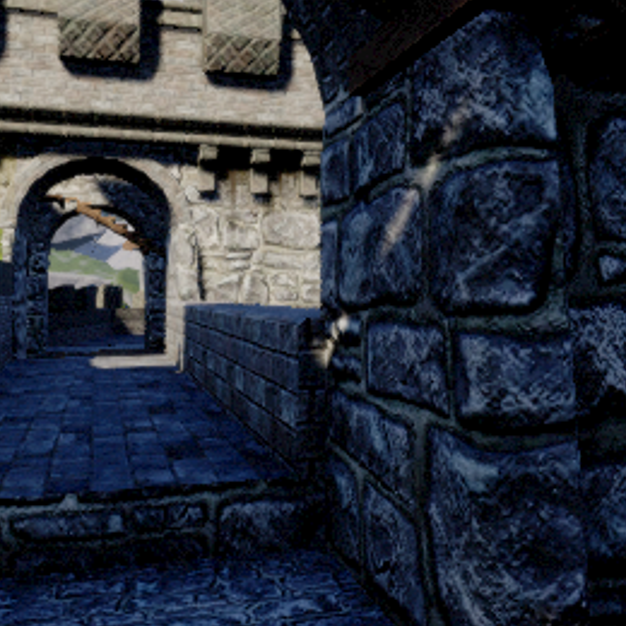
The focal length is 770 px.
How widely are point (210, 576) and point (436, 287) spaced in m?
2.35

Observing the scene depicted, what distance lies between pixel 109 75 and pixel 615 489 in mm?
12539

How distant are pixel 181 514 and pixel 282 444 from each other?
35.2 inches

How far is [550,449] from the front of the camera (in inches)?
121

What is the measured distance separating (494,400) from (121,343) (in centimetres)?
2454

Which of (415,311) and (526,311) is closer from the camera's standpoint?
(526,311)

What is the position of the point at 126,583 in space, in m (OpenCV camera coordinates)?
(-1.05, 1.54, 4.50)

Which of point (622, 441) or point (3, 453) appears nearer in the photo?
point (622, 441)

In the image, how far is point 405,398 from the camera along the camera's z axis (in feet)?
12.2

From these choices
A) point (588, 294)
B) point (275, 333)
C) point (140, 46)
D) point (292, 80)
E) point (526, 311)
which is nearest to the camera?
point (526, 311)

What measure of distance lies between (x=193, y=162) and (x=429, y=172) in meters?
11.8

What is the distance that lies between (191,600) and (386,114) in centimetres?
280

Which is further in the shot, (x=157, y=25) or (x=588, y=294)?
(x=157, y=25)

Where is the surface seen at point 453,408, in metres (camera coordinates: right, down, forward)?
(0.60, 0.39, 3.22)

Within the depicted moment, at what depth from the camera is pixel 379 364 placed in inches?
161

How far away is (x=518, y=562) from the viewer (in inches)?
120

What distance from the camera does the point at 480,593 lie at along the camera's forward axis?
10.1 feet

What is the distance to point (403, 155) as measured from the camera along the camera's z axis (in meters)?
3.73

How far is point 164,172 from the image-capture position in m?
14.5

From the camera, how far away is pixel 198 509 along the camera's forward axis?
4.88 m

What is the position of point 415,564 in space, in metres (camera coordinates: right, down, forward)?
(0.49, 1.17, 3.63)

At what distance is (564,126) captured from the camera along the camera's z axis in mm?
3343

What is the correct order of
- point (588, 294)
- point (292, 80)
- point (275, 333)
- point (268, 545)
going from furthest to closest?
point (292, 80) > point (275, 333) > point (268, 545) > point (588, 294)
